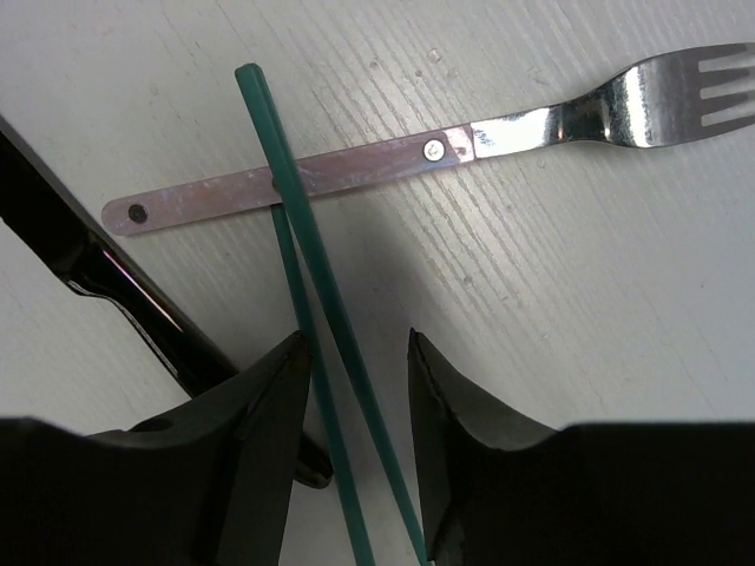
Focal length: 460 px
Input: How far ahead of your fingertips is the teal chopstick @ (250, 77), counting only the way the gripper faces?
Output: 2.2 in
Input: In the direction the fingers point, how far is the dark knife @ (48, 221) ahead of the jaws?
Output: 0.9 in
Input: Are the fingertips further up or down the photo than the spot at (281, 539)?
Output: up
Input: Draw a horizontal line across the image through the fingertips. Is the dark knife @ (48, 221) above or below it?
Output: above
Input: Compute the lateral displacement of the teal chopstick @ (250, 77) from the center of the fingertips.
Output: 1.3 in to the left
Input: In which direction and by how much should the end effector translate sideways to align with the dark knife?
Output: 3.7 in to the left
